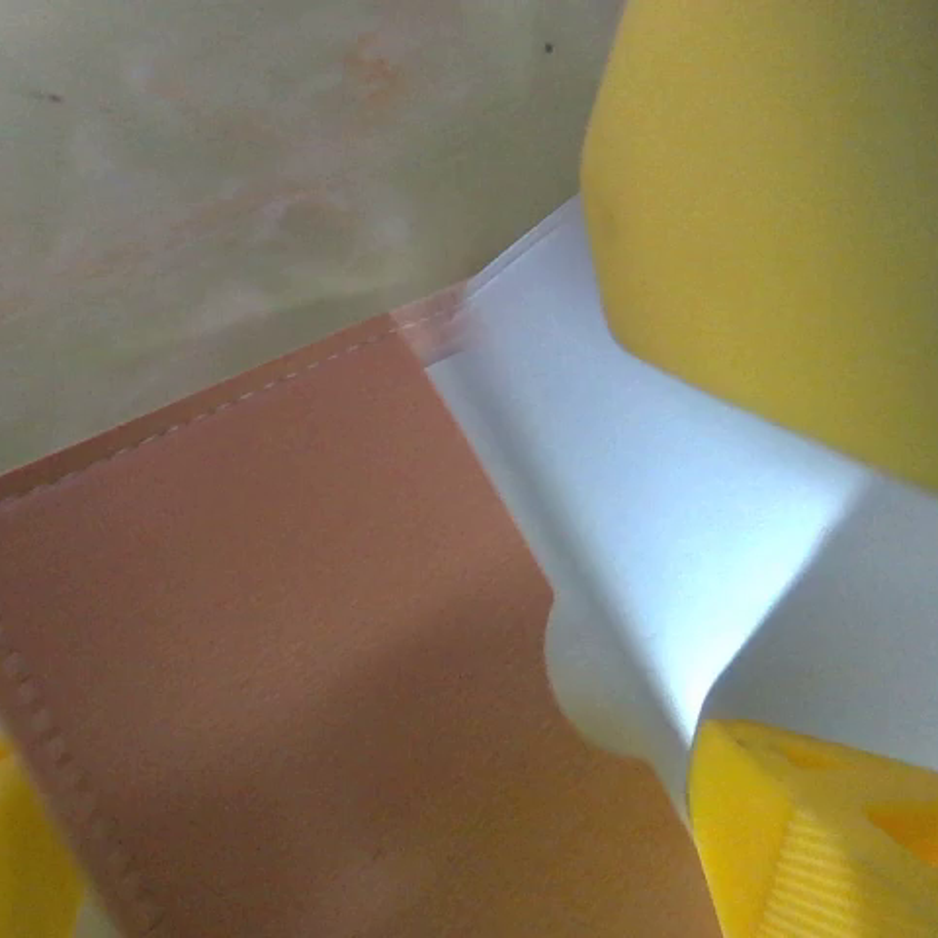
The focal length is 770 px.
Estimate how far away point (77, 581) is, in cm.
7.6
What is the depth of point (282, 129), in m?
0.113
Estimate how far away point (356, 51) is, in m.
0.115
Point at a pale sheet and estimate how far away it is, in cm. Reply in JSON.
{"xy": [643, 509], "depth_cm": 10.0}
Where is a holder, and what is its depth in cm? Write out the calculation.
Location: (294, 667)
Endpoints: (77, 857), (550, 597)
Size in the image = √((550 - 77)² + (857 - 597)²) = 540 px
Physical size ≈ 5.8 cm
Depth = focal length · physical size / size in the image = 770 · 5.8 / 540 = 8.3 cm
